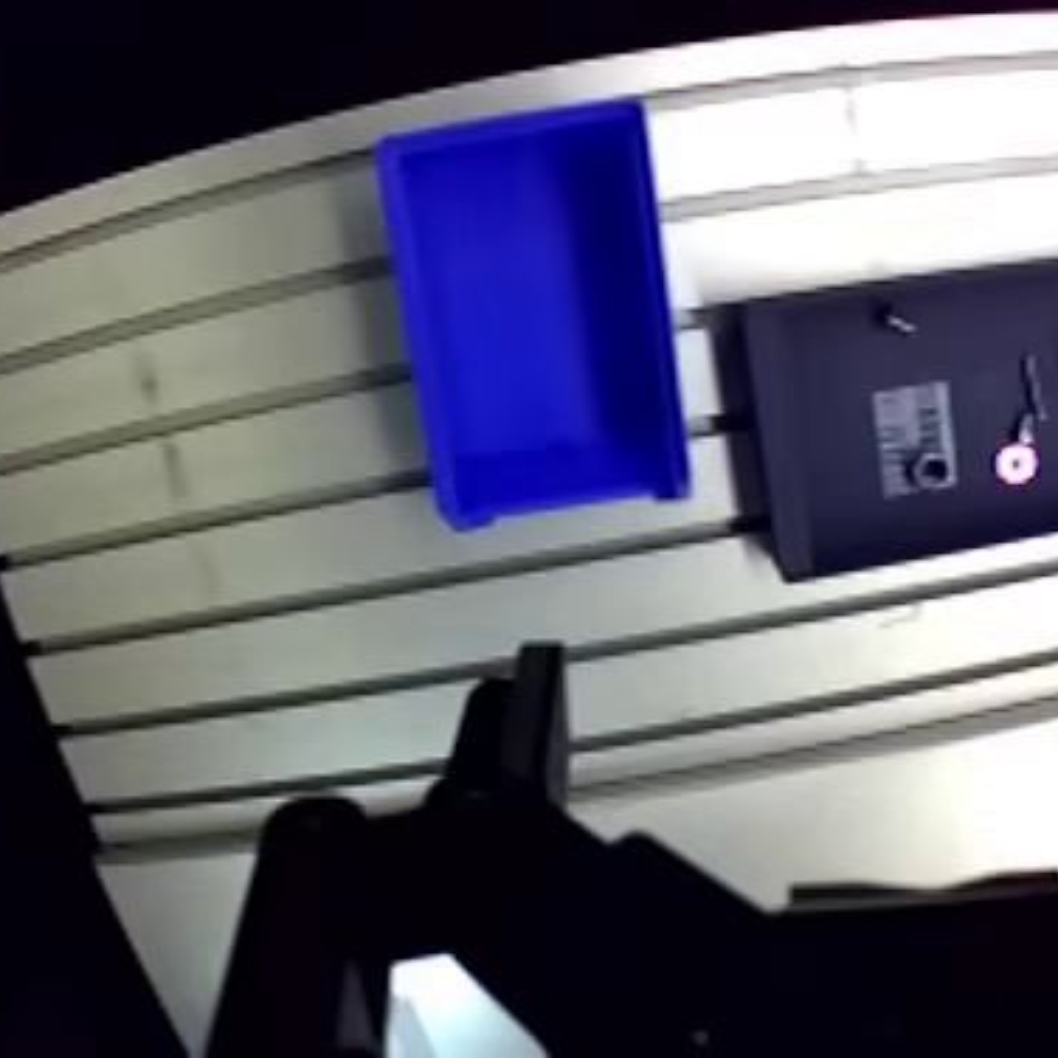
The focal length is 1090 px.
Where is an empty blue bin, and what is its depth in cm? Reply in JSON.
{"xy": [530, 302], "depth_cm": 47.0}
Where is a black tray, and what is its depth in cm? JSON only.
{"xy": [823, 465], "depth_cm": 49.4}
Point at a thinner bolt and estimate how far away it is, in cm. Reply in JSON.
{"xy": [1025, 431], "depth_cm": 48.9}
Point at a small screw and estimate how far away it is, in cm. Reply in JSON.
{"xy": [893, 316], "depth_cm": 46.9}
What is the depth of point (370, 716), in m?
0.530
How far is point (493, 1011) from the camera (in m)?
0.578
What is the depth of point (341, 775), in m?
0.540
